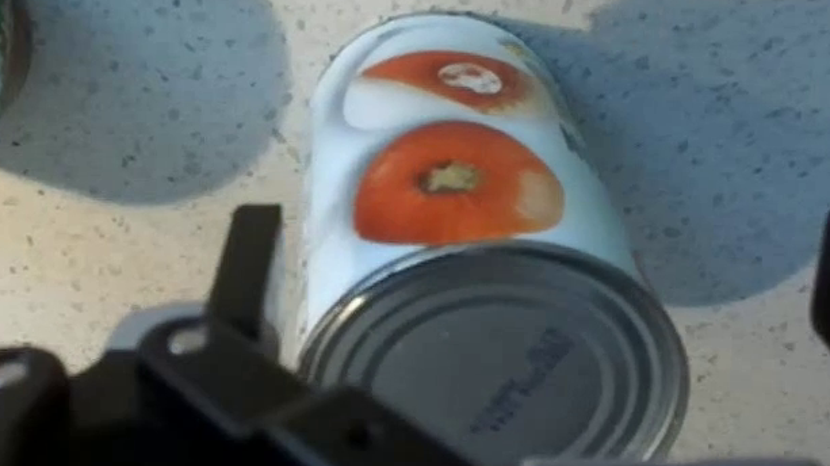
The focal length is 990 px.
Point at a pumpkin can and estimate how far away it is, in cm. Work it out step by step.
Location: (479, 310)
Edge pixels: (306, 243), (628, 243)
Size in pixels = 628 − 306 = 322 px
Real size ≈ 6.3 cm
Depth = focal length × real size ÷ size in pixels = 990 × 6.3 ÷ 322 = 19.4 cm
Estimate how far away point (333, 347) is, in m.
0.179
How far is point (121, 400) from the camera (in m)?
0.111
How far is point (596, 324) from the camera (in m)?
0.181
